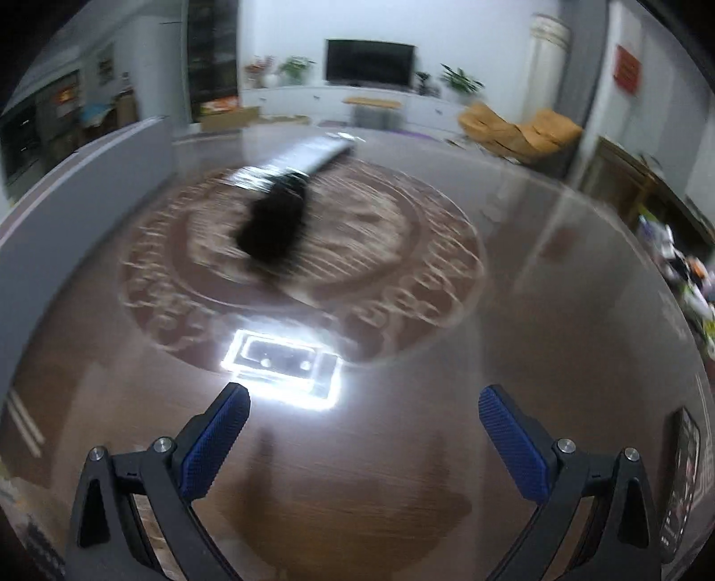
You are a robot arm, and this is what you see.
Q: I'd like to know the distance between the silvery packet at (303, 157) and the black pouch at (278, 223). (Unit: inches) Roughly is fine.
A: 7 inches
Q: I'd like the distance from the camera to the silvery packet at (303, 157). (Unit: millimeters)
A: 305 millimeters
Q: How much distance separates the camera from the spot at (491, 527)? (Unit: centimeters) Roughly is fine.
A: 9 centimeters
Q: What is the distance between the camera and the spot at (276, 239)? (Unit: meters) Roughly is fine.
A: 0.19 meters
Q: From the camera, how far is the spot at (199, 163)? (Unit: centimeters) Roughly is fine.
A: 34 centimeters
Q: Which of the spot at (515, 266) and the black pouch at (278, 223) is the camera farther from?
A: The spot at (515, 266)
